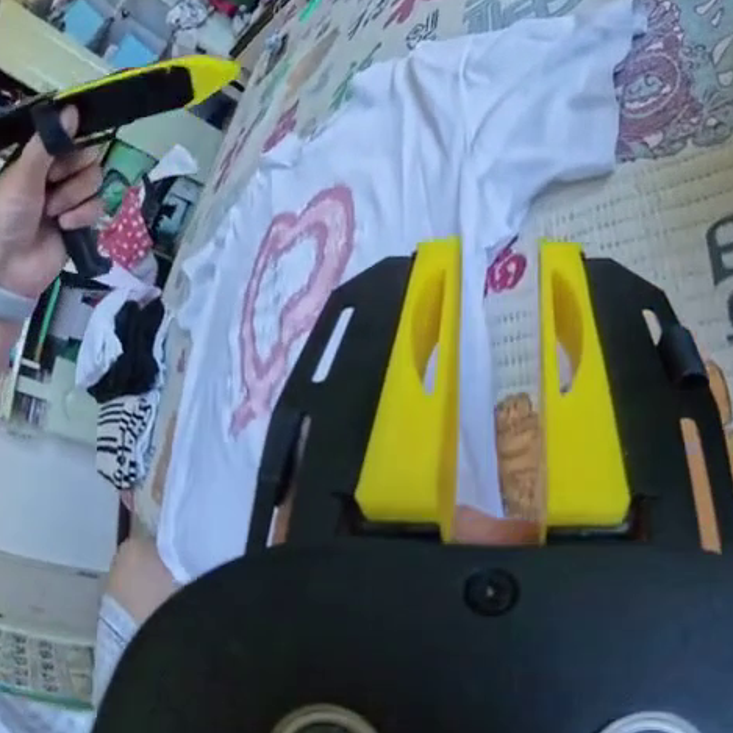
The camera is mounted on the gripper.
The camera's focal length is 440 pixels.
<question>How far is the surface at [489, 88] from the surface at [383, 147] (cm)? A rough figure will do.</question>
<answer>13 centimeters.</answer>
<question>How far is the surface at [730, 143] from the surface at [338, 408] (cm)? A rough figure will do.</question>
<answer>24 centimeters.</answer>
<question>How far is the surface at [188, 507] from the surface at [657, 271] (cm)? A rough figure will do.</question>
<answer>63 centimeters.</answer>
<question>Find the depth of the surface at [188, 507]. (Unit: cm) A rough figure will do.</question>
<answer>61 centimeters.</answer>
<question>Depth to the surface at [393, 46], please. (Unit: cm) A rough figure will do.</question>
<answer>47 centimeters.</answer>
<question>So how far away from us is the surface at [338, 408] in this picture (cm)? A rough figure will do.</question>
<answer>8 centimeters.</answer>
